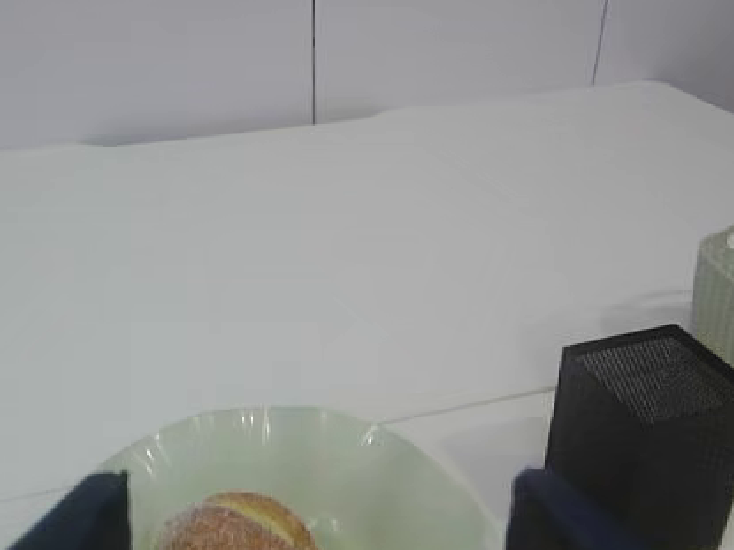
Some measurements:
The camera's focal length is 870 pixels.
(1) Which is further into the scene, the surface at <329, 68> or the surface at <23, 515>?
Solution: surface at <329, 68>
(2) Find the distance between the surface at <154, 96> and the camera. Answer in cm.
Solution: 101
(3) From where the camera sits, does the surface at <446, 34> lie nearer than the surface at <487, 312>? (yes/no)
Solution: No
(4) Range to the surface at <662, 119>? Answer in cm.
Solution: 109
(5) Quick one: depth of the surface at <114, 496>? Answer in cm.
Solution: 10
(6) Give me the direct distance from the surface at <662, 119> to the surface at <23, 515>. Answer in cm.
Solution: 88
